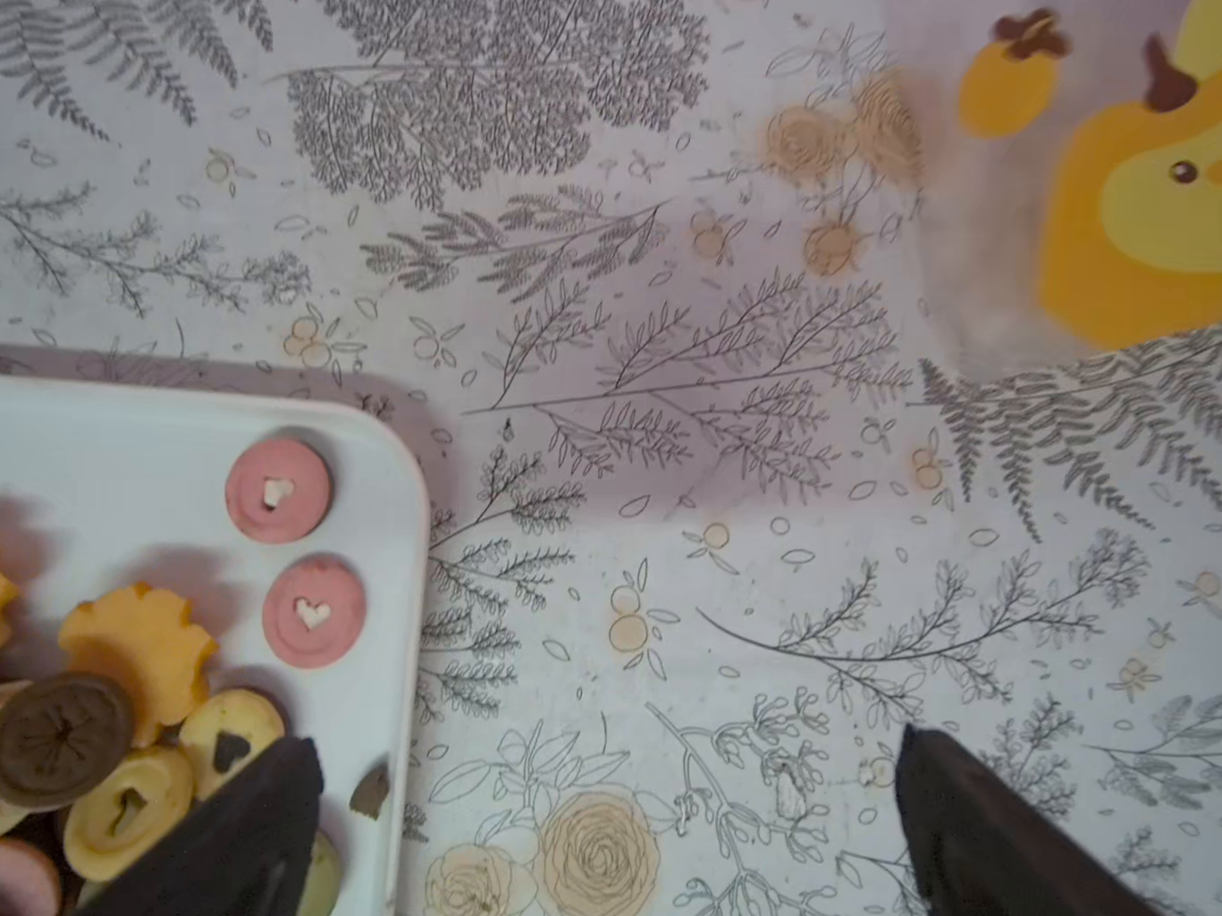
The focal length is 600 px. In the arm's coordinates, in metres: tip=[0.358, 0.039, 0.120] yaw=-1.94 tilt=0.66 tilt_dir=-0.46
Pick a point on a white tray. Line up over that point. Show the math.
White tray: at (82, 474)
Spot straight below the gripper: (585, 662)
Gap right in the image: about -0.164 m
Gap up in the image: about 0.055 m
Image right, in the arm's axes = (cos(yaw), sin(yaw)) = (cos(-1.94), sin(-1.94)) = (-0.361, -0.933)
Image up, in the arm's axes = (-sin(yaw), cos(yaw)) = (0.933, -0.361)
Move = gap right * image right + gap up * image up = -0.164 * (-0.361, -0.933) + 0.055 * (0.933, -0.361) = (0.111, 0.133) m
Target = tip + move = (0.358, 0.039) + (0.111, 0.133) = (0.469, 0.172) m
Length of the move = sqrt(0.111^2 + 0.133^2) = 0.173 m
Lined up before the move (within 0.02 m)? 0.173 >= 0.02, so no
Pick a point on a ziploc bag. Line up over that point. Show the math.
Ziploc bag: at (1215, 222)
Spot straight below the gripper: (585, 662)
Gap right in the image: about 0.159 m
Gap up in the image: about 0.112 m
Image right, in the arm's axes = (cos(yaw), sin(yaw)) = (cos(-1.94), sin(-1.94)) = (-0.361, -0.933)
Image up, in the arm's axes = (-sin(yaw), cos(yaw)) = (0.933, -0.361)
Move = gap right * image right + gap up * image up = 0.159 * (-0.361, -0.933) + 0.112 * (0.933, -0.361) = (0.047, -0.189) m
Target = tip + move = (0.358, 0.039) + (0.047, -0.189) = (0.405, -0.150) m
Length of the move = sqrt(0.047^2 + (-0.189)^2) = 0.195 m
Lined up before the move (within 0.02 m)? 0.195 >= 0.02, so no
